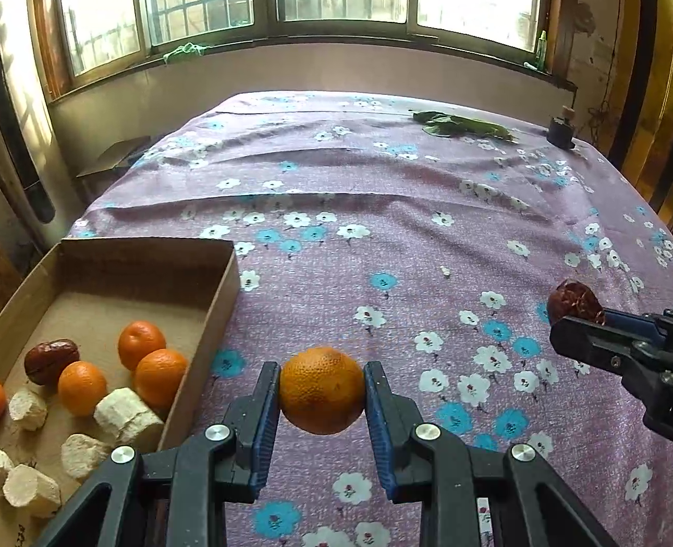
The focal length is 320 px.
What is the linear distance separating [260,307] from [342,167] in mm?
223

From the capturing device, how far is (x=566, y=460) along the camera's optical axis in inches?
5.42

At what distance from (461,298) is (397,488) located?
0.192m

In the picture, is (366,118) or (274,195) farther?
(366,118)

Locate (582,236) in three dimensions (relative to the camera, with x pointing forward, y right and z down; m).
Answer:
(0.297, 0.292, -0.047)

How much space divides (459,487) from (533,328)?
201 millimetres

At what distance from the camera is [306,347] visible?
0.668 feet

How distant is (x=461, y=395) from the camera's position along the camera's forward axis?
0.176 meters

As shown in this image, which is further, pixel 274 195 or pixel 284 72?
pixel 284 72

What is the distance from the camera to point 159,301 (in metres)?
0.222

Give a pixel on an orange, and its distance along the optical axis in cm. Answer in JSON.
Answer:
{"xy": [321, 390], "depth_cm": 10.1}

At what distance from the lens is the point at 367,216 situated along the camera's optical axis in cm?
30.5

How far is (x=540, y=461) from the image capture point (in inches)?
2.31

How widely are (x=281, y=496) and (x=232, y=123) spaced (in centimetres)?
56.2

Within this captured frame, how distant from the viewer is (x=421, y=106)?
0.589m

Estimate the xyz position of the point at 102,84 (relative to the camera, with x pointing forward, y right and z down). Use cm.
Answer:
(109.9, -117.8, -99.6)

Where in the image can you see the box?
(198,311)

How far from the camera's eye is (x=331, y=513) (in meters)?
0.129

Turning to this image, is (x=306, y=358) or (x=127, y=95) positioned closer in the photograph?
(x=306, y=358)
